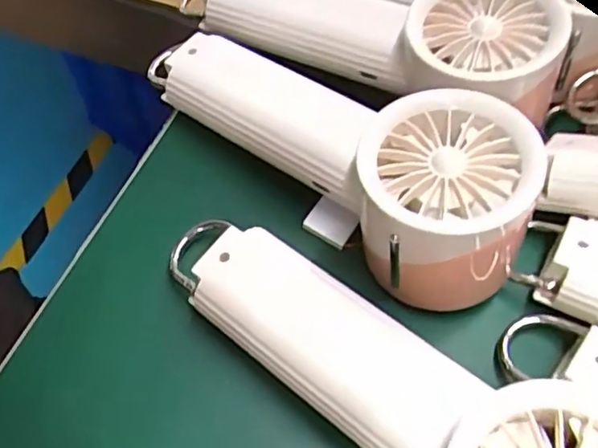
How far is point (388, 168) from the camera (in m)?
0.23
